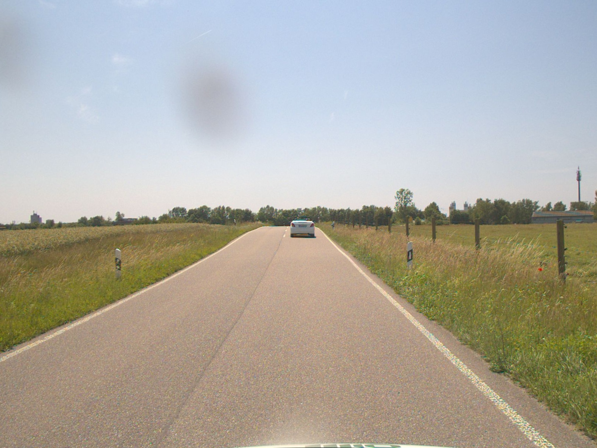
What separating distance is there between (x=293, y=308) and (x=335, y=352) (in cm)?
325

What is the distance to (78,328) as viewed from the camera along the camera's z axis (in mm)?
9342

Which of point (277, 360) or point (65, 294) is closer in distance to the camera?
point (277, 360)

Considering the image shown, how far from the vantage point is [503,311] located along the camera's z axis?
29.4 ft

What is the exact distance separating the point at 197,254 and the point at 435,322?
16.3 meters

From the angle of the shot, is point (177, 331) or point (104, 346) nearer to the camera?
point (104, 346)

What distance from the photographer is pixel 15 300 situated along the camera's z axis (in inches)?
429

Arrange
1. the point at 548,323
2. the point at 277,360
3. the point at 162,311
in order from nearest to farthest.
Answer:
the point at 277,360
the point at 548,323
the point at 162,311

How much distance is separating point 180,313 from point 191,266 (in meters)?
10.5

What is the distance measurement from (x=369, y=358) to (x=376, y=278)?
29.8ft

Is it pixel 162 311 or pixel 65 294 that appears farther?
pixel 65 294

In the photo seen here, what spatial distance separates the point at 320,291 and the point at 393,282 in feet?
6.82

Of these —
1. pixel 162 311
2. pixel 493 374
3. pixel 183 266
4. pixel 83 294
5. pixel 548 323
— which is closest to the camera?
pixel 493 374

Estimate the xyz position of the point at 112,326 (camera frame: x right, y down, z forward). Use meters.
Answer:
(-2.88, 1.50, 9.42)

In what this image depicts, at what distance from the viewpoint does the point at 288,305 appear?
10.6 meters

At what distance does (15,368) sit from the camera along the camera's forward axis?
6.84 m

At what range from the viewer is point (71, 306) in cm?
1092

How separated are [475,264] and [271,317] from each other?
6.35m

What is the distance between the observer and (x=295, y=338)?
7.77 m

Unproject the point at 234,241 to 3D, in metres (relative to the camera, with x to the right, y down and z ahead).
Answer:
(-3.86, 1.00, 36.82)

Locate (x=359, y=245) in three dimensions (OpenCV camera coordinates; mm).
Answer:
(2537, 845, 24885)

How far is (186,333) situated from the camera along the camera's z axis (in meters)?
8.39

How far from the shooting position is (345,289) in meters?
13.1
